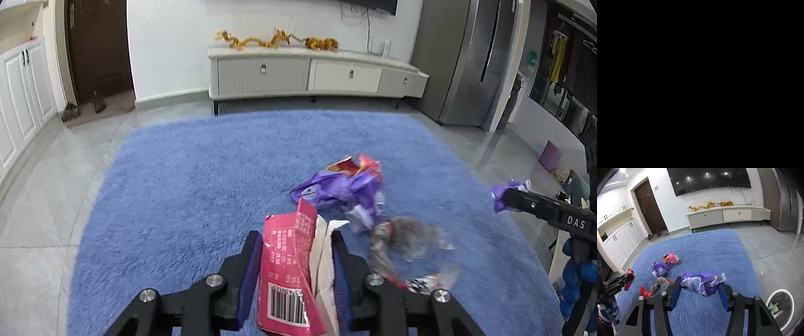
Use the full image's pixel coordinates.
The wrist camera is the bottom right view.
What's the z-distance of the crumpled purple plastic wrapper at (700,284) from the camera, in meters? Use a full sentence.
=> Along the camera's viewing axis, the crumpled purple plastic wrapper at (700,284) is 0.094 m out.
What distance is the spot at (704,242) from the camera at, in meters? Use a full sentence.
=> The distance between the lens and the spot at (704,242) is 0.311 m.
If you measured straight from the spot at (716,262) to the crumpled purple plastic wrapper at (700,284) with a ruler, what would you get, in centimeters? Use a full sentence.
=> Between the spot at (716,262) and the crumpled purple plastic wrapper at (700,284), the distance is 13.9 cm.
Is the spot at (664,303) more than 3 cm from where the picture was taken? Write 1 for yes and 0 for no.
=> 1
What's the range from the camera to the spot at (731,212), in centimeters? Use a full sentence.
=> The camera is separated from the spot at (731,212) by 116.1 cm.
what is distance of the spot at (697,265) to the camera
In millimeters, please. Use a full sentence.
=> The distance from the camera to the spot at (697,265) is 235 mm.
